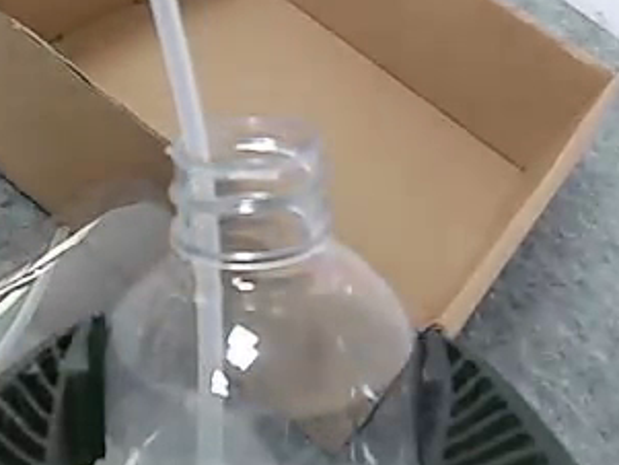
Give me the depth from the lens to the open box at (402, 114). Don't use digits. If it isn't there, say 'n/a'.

Thirty-four centimetres

